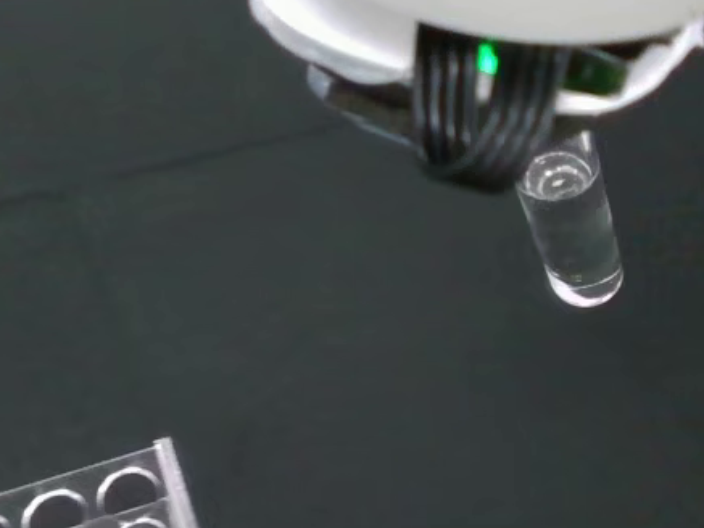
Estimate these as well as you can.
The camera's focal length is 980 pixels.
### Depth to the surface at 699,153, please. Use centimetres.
About 57.5 cm.

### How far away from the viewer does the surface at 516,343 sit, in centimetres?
About 47.1 cm.

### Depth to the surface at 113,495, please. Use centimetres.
About 33.6 cm.

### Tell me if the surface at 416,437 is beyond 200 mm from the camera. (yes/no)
Yes.

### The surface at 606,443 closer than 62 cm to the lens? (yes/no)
Yes.

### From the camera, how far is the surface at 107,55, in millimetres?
About 609 mm.

